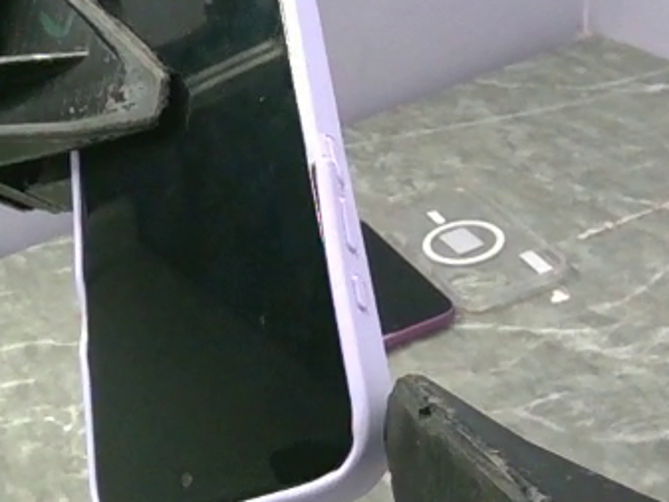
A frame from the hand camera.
[request] Please tell me the depth of the phone seen at (215, 211) as seen from the camera.
[reply] Maybe 7.2 inches.
[request] Is distance camera to pixel (435, 245) smaller than 50 inches?
[reply] yes
[request] How far is the phone seen at (215, 211) to pixel (211, 453)?
[reply] roughly 2.0 inches
[request] What distance separates pixel (503, 362) from the camera?
[reply] I'd say 20.6 inches.
[request] Need the closer of pixel (211, 453) and pixel (618, 393) to the camera.
[reply] Pixel (211, 453) is nearer the lens.
